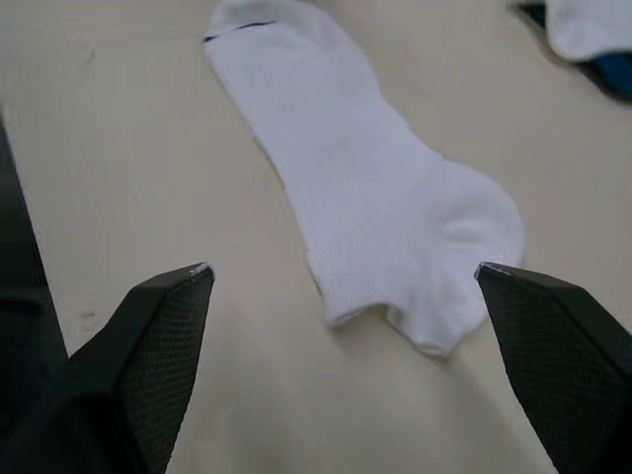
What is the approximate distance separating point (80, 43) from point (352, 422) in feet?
0.718

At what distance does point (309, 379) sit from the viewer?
0.430ft

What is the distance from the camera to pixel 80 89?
0.603ft

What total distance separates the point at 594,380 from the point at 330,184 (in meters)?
0.130

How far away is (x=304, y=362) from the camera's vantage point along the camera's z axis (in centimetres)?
13.4

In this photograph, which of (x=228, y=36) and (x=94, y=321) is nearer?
(x=94, y=321)

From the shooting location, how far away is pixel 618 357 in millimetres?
59

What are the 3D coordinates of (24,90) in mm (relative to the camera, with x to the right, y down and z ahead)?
(-135, -67, 179)

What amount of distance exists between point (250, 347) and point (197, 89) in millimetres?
133

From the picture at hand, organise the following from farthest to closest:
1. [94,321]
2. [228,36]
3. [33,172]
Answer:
[228,36]
[33,172]
[94,321]

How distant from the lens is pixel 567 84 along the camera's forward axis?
24.6cm

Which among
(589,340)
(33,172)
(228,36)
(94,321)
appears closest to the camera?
(589,340)

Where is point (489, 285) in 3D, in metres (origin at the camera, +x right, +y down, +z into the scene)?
(0.045, 0.013, 0.099)

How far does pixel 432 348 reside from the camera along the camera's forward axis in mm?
145

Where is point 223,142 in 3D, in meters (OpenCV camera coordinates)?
(-0.042, -0.042, 0.180)

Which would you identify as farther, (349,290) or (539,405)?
(349,290)

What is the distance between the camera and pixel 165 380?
0.070m

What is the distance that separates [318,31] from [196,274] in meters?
0.190

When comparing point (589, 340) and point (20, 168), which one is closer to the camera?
point (589, 340)

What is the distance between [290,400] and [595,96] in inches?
10.37

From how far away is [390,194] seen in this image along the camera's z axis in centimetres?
17.8

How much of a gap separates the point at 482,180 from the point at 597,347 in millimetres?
143

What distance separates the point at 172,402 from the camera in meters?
0.073
